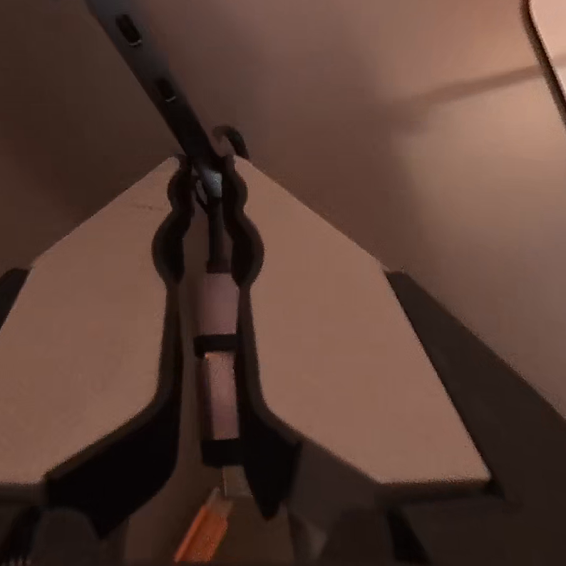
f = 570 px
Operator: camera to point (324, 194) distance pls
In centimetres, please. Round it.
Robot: Approximately 25 cm.
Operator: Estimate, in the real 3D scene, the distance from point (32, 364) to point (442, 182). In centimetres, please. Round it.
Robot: Approximately 24 cm.
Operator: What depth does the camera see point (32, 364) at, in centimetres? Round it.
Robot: Approximately 8 cm.
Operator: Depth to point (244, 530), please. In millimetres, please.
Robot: Approximately 206 mm.
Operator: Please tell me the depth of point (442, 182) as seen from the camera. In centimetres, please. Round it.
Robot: Approximately 28 cm.
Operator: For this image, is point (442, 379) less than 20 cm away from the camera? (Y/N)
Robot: Y.
